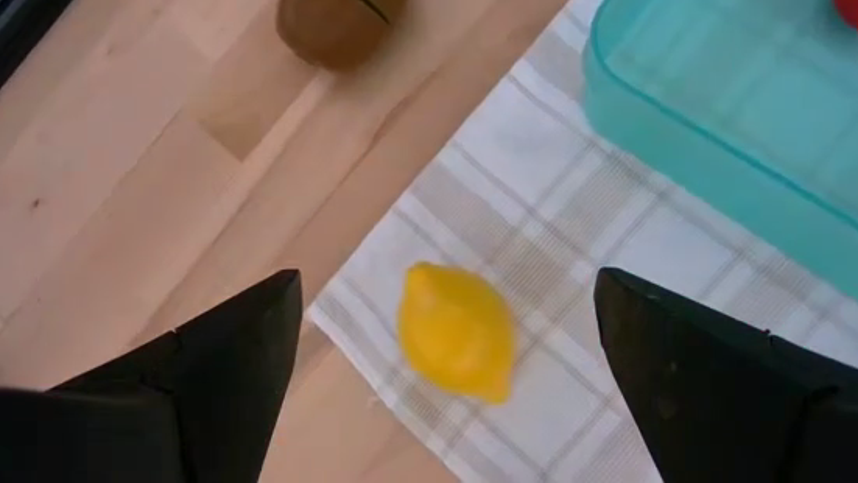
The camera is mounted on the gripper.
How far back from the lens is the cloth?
0.213 m
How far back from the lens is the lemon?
0.179 m
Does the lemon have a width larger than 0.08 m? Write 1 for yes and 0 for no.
0
